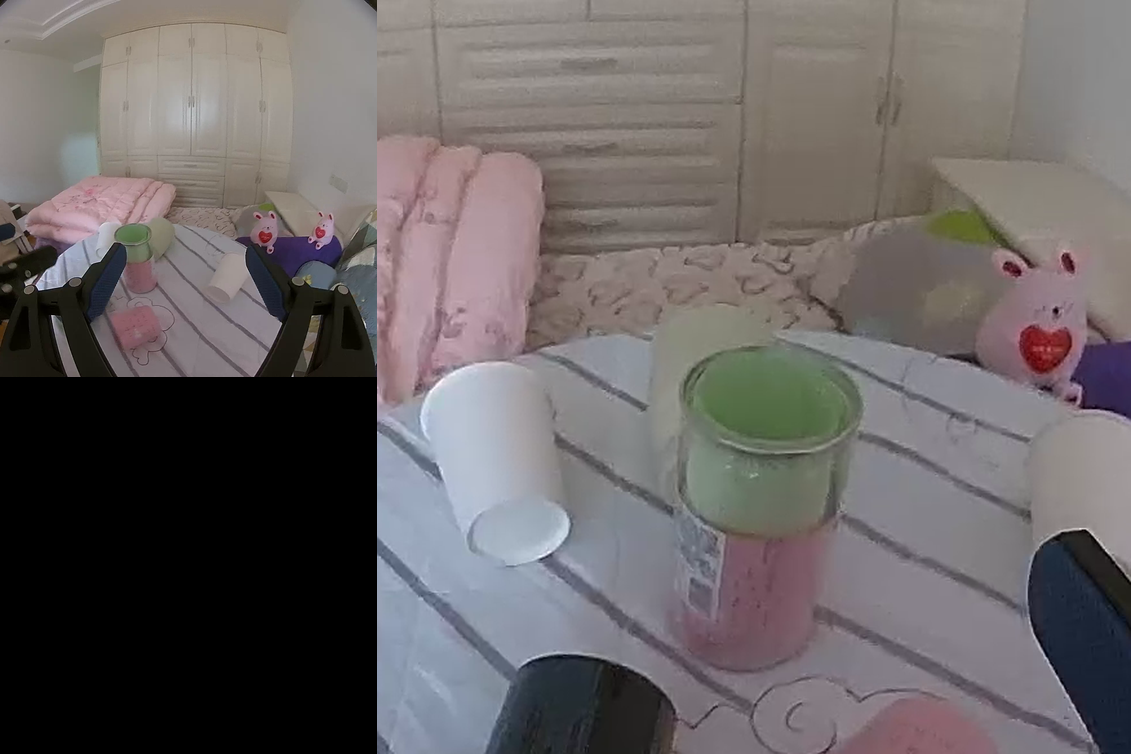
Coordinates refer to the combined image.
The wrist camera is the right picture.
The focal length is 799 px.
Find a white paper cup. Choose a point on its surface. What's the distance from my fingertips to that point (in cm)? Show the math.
Where the fingertips would meet: at (694, 517), depth ≈ 13.1 cm
White paper cup: at (501, 452), depth ≈ 36.4 cm
Forward = object depth - fingertip depth = 36.4 - 13.1 = 23.3 cm
Right of the fingertips ≈ -9.1 cm
Down from the fingertips ≈ 3.3 cm
Straight-line distance = sqrt(forward^2 + right^2 + down^2) = sqrt(23.3^2 + (-9.1)^2 + 3.3^2) = 25.2 cm
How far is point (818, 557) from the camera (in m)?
0.300
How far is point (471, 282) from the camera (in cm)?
114.5
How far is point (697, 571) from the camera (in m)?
0.303
